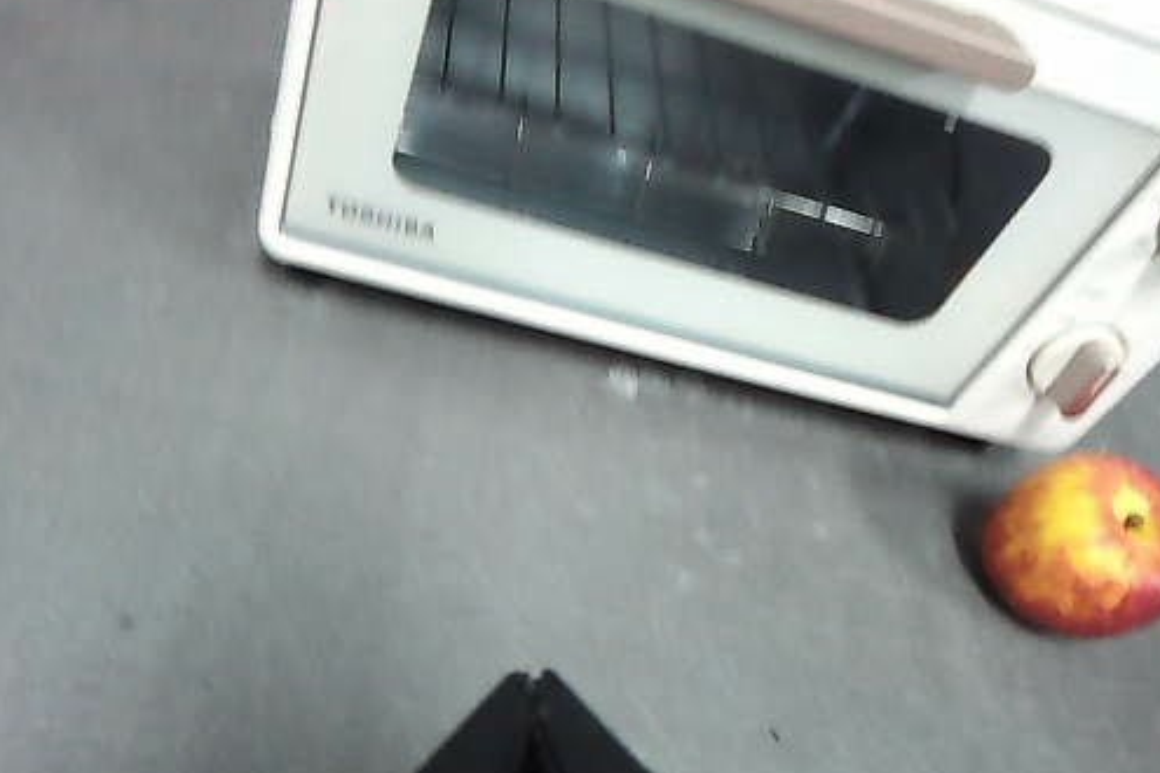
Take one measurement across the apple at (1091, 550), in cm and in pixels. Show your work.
Real span: about 7.1 cm
Edges: (1037, 469), (1141, 625)
Span in the image = sqrt((1141 - 1037)^2 + (625 - 469)^2) = 187 px
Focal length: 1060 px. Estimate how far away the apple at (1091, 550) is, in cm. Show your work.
Depth = focal length * real span / span in the image = 1060 * 7.1 / 187 = 40.2 cm
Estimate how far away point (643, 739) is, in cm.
35.4
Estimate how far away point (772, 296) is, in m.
0.424
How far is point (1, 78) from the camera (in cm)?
46.0
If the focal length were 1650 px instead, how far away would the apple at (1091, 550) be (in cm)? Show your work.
Depth = focal length * real span / span in the image = 1650 * 7.1 / 187 = 62.6 cm
